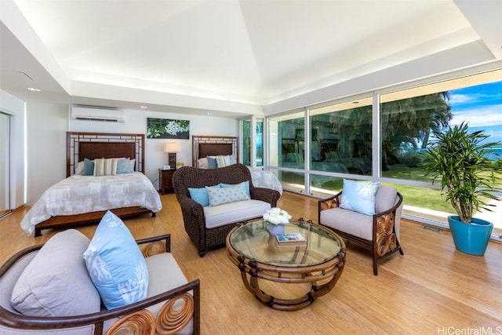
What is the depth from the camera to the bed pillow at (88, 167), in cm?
486.7
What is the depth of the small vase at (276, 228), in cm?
208.4
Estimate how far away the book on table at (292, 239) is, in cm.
193.2
